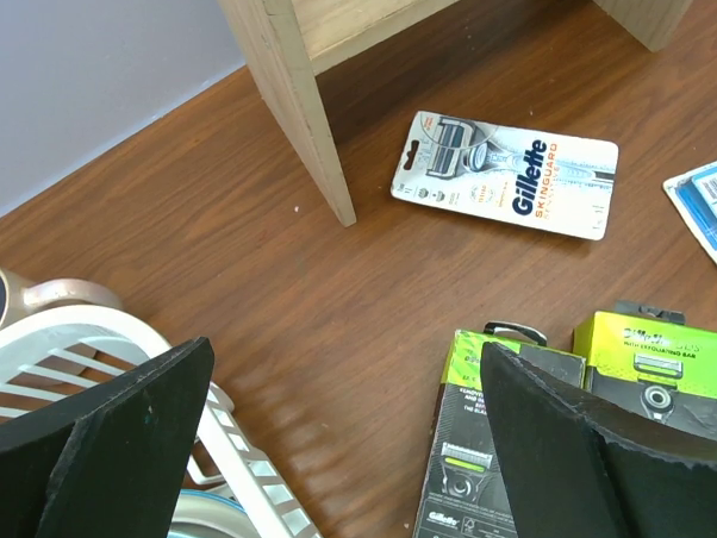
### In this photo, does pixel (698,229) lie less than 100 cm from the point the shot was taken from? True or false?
true

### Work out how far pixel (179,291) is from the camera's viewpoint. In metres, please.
Roughly 0.466 m from the viewpoint.

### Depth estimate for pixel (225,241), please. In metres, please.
It's about 0.479 m away.

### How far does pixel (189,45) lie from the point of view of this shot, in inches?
Approximately 20.0 in.

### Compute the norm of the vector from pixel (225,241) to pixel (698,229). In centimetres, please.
They're about 45.4 cm apart.

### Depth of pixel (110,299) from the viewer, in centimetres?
Pixel (110,299) sits about 44.0 cm away.

